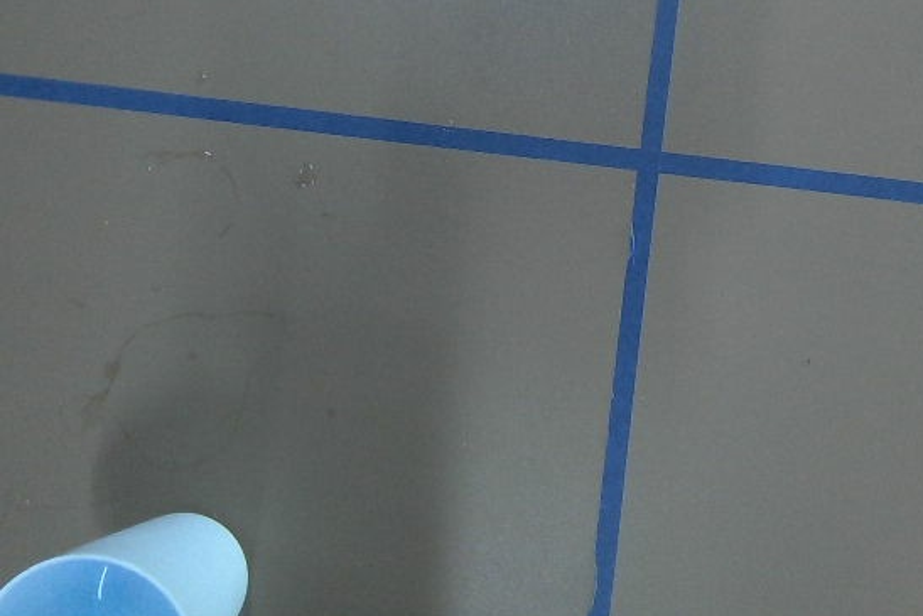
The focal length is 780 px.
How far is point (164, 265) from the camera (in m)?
0.347
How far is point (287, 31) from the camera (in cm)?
35.4
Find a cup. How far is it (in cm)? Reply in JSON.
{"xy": [171, 574], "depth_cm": 26.7}
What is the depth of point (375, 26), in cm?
35.5
